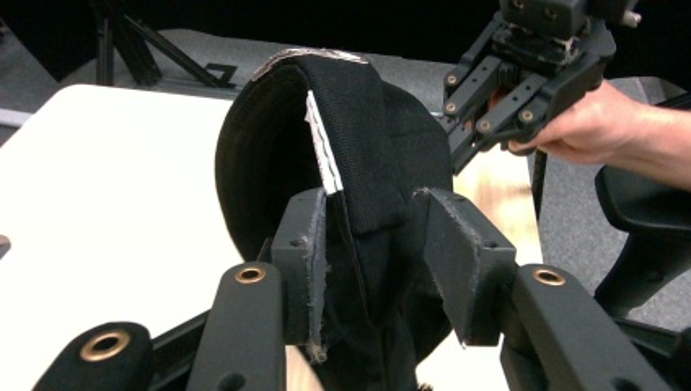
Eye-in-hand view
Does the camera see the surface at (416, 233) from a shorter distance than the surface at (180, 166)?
yes
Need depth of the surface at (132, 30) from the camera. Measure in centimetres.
137.8 centimeters
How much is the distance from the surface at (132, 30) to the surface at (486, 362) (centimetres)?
164.9 centimeters
